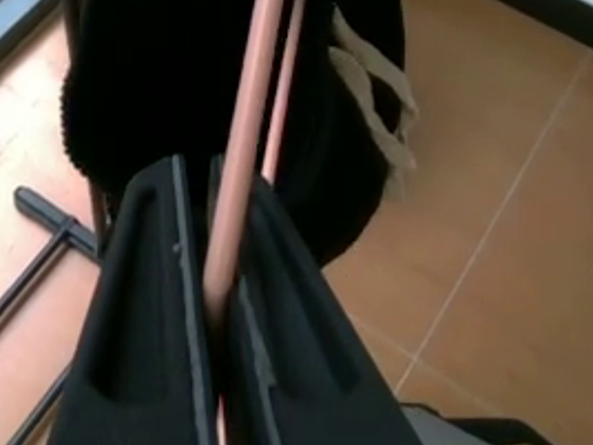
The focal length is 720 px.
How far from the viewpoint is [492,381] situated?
128.6cm

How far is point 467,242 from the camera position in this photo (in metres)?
1.40

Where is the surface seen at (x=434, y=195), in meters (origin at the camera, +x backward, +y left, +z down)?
(-1.428, -0.250, -0.051)

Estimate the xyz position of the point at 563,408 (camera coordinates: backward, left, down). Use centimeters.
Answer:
(-129.4, -42.8, 30.5)

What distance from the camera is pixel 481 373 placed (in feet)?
4.23

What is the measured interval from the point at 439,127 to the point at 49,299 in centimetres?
82.7

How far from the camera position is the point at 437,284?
134.7cm

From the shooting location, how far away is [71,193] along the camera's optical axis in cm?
126.7

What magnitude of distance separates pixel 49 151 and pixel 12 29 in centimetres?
27.7

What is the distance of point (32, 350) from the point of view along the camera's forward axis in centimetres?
112.9

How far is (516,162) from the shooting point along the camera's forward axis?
58.90 inches

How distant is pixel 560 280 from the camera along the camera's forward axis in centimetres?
140.1

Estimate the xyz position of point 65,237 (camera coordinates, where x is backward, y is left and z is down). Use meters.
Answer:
(-1.202, 0.398, 0.026)

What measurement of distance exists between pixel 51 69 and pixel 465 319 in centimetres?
90.5

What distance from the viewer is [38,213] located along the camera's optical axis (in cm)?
120.2
